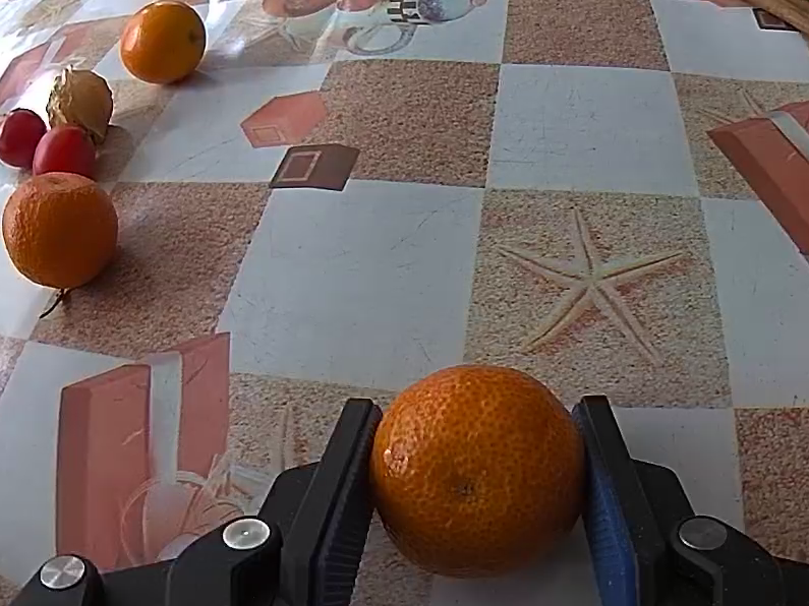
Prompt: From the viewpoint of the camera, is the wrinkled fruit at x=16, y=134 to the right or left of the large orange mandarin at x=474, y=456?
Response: Left.

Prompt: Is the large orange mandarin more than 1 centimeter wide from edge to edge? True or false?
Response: True.

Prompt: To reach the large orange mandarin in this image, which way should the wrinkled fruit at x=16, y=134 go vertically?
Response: Down.

